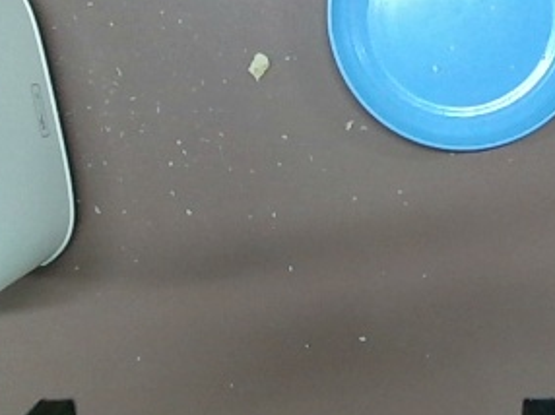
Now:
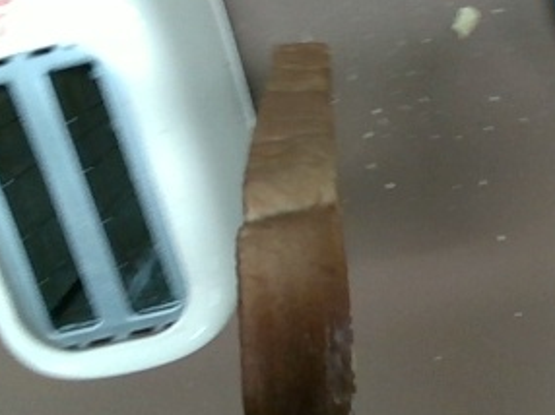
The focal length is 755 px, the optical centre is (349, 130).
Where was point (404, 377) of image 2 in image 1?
[199, 402]
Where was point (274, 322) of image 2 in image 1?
moved
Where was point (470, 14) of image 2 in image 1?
[263, 60]
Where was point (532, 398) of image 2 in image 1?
out of view
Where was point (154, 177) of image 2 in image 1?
out of view
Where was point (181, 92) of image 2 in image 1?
out of view
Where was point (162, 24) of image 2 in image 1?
out of view
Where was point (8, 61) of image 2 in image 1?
out of view
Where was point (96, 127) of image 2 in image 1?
out of view
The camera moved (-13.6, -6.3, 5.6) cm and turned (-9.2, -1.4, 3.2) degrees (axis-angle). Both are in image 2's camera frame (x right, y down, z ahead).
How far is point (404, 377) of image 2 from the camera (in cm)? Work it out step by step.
Match in image 1: (199, 402)
Lens distortion: small
Without the rotation = (199, 402) rotated by (9.2, 1.4, -3.2) degrees = (236, 278)
Disparity in x = 236 − 404 = -168 px
Pixels from centre = 236 − 349 = -113 px
Depth = (focal length × move right − pixels from centre × move ahead) / disparity = (755 × (-13.6) − (-113) × 5.6) / (-168) = (-10268 − (-632.8)) / (-168) = -9635.2 / (-168) = 57.4 cm
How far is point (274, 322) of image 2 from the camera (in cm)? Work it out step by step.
Match in image 1: it moved, so can't triangulate
Depth by eye ≈ 12.6 cm
